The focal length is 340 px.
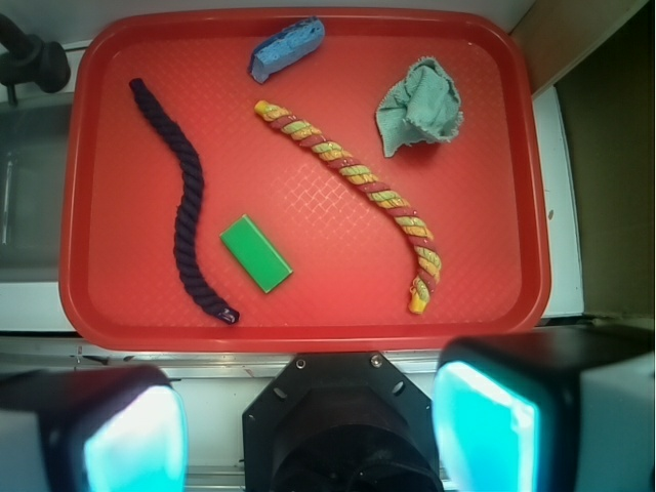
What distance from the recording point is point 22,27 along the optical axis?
0.28m

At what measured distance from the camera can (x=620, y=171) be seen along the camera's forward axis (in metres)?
0.25

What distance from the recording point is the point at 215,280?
28.2 cm

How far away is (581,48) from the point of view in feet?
0.76

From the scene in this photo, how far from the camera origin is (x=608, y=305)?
268mm

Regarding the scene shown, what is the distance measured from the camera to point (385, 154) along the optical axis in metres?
0.29

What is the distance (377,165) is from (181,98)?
18.4 cm

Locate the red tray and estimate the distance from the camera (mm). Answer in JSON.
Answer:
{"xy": [483, 278], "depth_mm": 288}

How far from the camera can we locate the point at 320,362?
10.40 inches

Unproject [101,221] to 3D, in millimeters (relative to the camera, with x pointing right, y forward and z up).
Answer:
(-182, 286, 25)

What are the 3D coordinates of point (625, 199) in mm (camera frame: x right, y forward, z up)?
(252, 247, 42)

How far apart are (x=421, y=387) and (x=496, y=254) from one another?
0.432ft

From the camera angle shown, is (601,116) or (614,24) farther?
(601,116)

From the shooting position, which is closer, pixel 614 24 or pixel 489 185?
pixel 614 24

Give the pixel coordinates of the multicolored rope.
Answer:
(354, 179)

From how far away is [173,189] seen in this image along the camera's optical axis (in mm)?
289

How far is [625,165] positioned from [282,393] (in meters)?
0.32

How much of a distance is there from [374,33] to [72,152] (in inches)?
11.54
